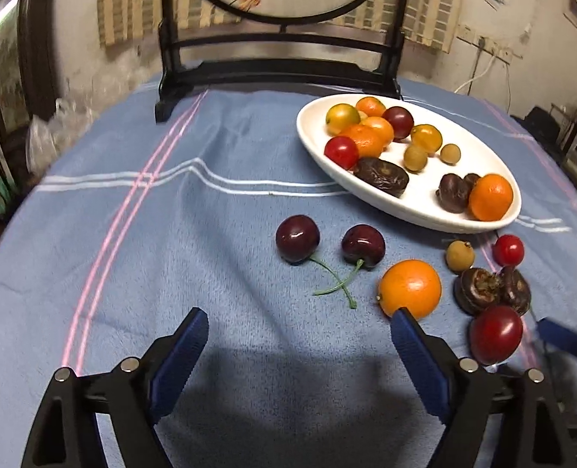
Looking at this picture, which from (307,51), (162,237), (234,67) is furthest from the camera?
(307,51)

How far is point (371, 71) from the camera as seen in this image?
13.59 inches

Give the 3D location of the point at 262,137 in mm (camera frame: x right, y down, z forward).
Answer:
(-30, -107, 277)

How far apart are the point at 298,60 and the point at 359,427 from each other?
425mm

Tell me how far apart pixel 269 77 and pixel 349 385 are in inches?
15.53

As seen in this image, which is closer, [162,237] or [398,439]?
[398,439]

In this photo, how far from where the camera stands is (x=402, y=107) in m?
0.264

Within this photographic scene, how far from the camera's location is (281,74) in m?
0.345

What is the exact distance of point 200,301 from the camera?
5.64 inches

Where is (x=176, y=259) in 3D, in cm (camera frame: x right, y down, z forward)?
(-7.2, 1.6, 15.7)

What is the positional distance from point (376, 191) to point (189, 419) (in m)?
0.177

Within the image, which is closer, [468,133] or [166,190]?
[166,190]

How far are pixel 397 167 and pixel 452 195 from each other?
55 mm

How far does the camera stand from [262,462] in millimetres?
90

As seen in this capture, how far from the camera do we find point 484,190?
16.8 cm

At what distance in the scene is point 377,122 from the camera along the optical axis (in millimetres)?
245

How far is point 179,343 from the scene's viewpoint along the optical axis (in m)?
0.083
